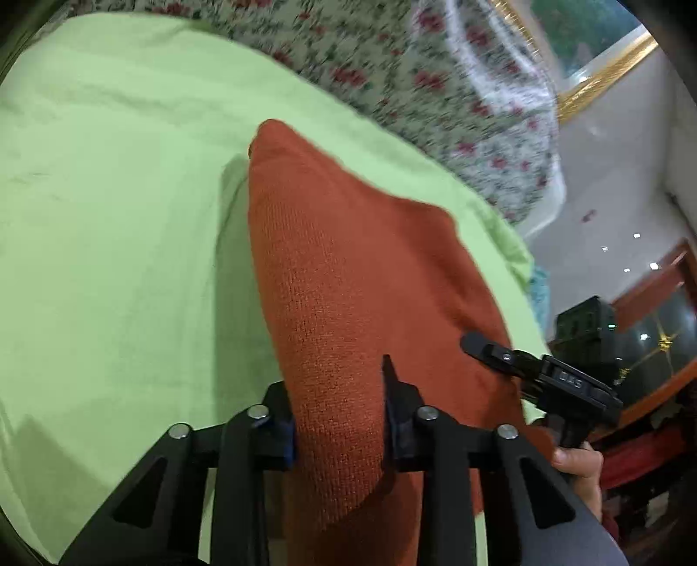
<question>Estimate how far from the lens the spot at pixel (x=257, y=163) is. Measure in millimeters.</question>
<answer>Estimated at 138 mm.</answer>
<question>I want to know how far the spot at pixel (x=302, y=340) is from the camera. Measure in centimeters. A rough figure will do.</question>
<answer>Looks like 9 cm.</answer>
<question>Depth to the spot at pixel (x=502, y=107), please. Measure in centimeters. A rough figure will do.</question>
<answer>About 35 cm from the camera.</answer>
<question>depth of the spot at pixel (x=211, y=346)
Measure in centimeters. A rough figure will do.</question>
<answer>Its depth is about 12 cm.</answer>
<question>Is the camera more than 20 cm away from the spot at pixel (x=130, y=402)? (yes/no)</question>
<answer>no</answer>
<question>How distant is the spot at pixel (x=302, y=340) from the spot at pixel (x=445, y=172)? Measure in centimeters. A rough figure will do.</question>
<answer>Estimated: 47 cm.</answer>
